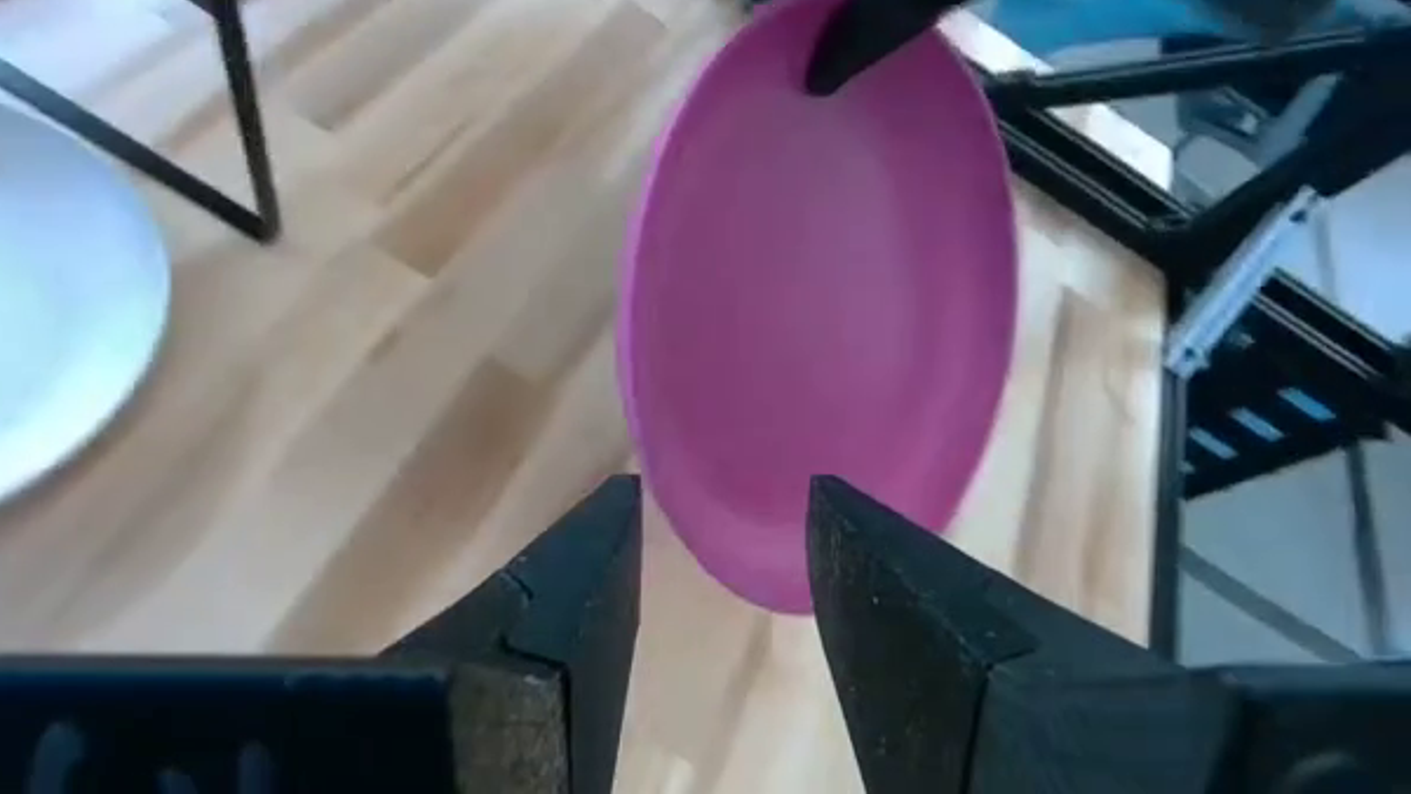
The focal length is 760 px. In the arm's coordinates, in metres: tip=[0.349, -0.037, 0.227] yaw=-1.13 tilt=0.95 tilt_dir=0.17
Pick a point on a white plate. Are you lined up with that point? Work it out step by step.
White plate: at (36, 245)
Spot straight below the gripper: (482, 719)
Offset right in the image ≈ -0.215 m
Offset up in the image ≈ 0.178 m
Image right, in the arm's axes = (cos(yaw), sin(yaw)) = (cos(-1.13), sin(-1.13)) = (0.427, -0.904)
Image up, in the arm's axes = (-sin(yaw), cos(yaw)) = (0.904, 0.427)
Move = offset right × image right + offset up × image up = -0.215 × (0.427, -0.904) + 0.178 × (0.904, 0.427) = (0.069, 0.270) m
Target = tip + move = (0.349, -0.037) + (0.069, 0.270) = (0.418, 0.233) m
Distance to move = √(0.069² + 0.270²) = 0.279 m
Lined up (within 0.02 m)? 0.279 ≥ 0.02, so no
